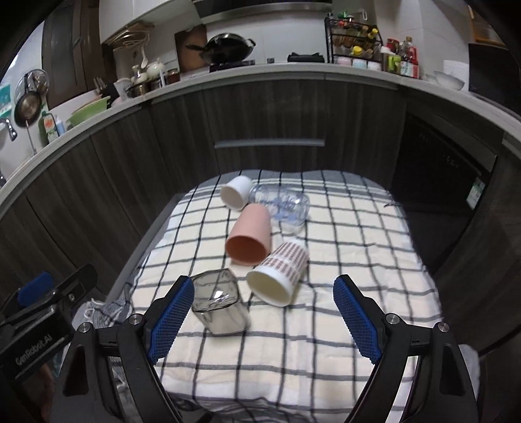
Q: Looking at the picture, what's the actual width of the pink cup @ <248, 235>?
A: Approx. 75mm
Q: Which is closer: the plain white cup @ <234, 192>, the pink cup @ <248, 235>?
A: The pink cup
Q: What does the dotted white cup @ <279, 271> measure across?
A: Approx. 61mm
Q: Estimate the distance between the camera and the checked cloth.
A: Approx. 243mm
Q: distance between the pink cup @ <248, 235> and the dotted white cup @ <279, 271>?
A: Approx. 82mm
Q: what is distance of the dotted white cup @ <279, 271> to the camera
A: Approx. 266mm
